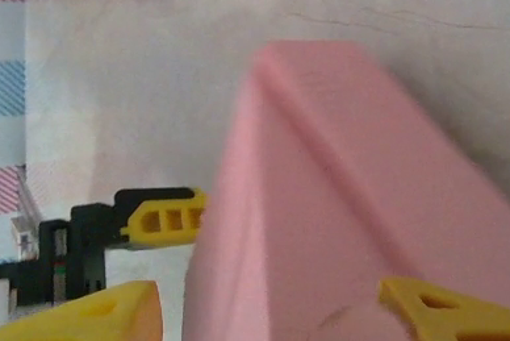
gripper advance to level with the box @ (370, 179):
0.04 m
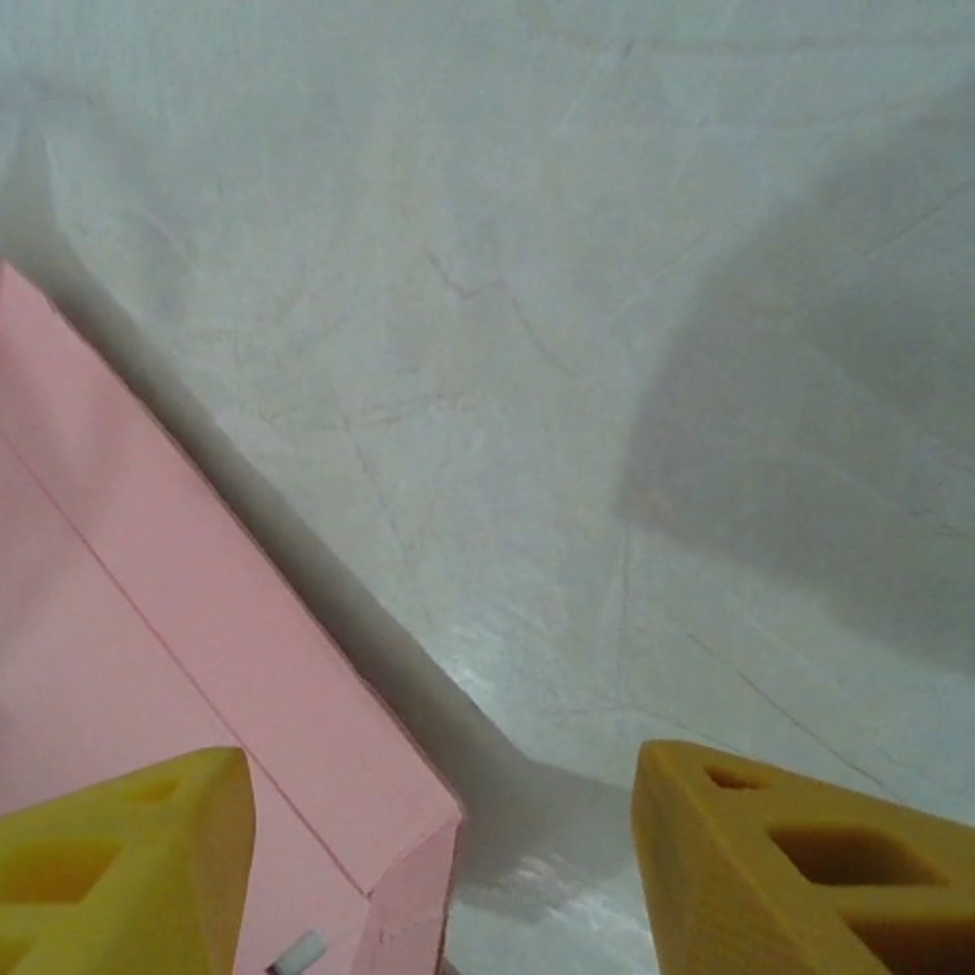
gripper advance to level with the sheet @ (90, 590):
0.08 m
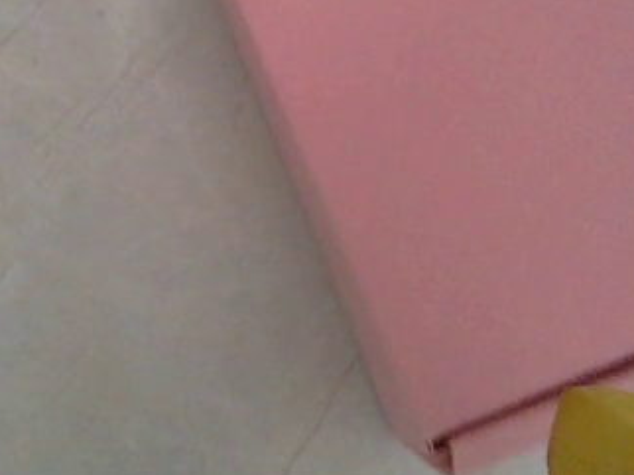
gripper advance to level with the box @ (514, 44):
0.08 m
